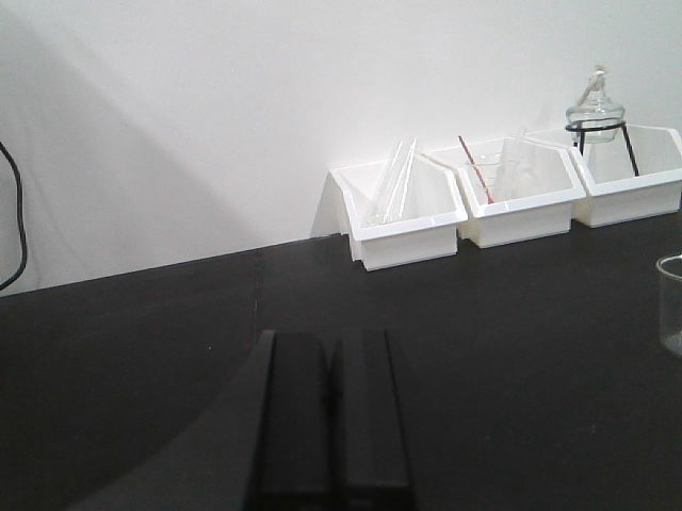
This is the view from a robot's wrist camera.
<question>Let me know the depth of the surface at (199, 133). No need to be exact. Answer in a sentence.</question>
<answer>That's 83 centimeters.</answer>
<question>If I'm looking through this camera, how far away is the surface at (551, 368)? No need to be exact. Tell me briefly.</question>
<answer>Depth: 44 centimeters.</answer>
<question>I need the actual distance from the surface at (558, 282) to the surface at (551, 368), not the on-screen one. No need to be exact. Tell me briefly.</question>
<answer>Looks like 17 centimeters.</answer>
